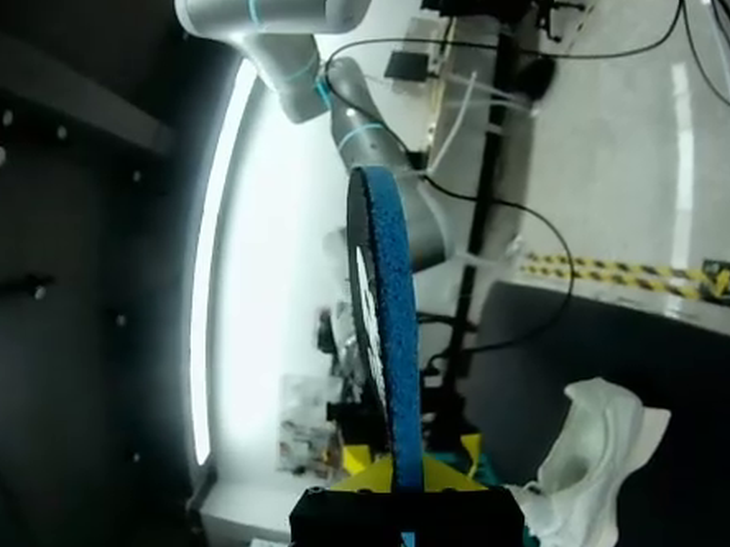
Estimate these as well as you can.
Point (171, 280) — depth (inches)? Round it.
122 inches.

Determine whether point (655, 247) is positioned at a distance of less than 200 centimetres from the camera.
Yes.

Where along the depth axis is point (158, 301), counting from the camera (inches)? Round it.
119 inches.

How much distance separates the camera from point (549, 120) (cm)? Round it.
207 centimetres.

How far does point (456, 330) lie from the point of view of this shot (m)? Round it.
3.16 metres.

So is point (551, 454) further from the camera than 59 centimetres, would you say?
No.

